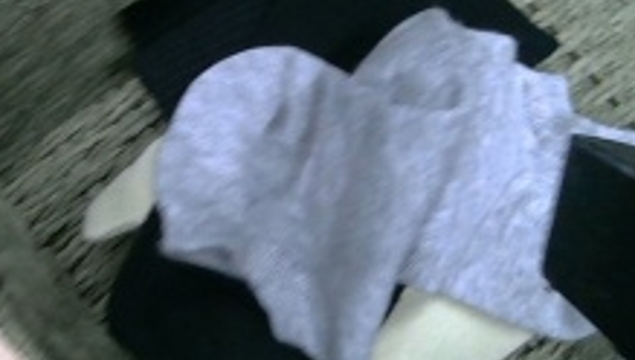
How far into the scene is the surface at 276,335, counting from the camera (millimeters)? About 174 millimeters
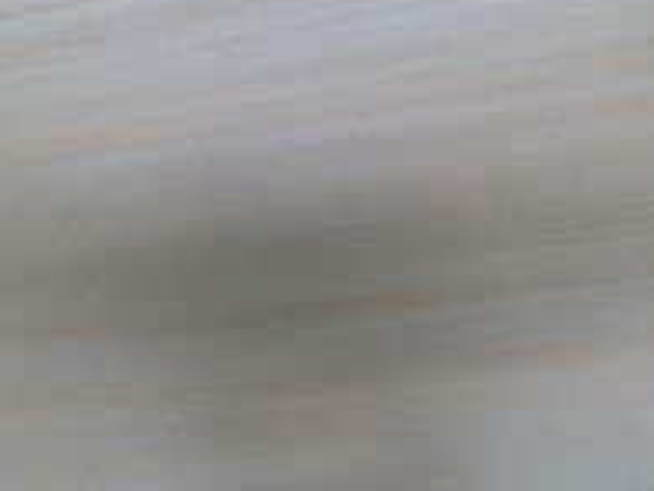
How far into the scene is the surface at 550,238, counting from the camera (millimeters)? About 152 millimeters
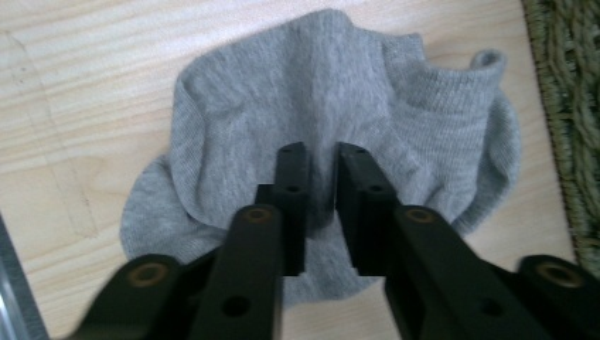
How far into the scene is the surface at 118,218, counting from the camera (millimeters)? About 134 millimeters
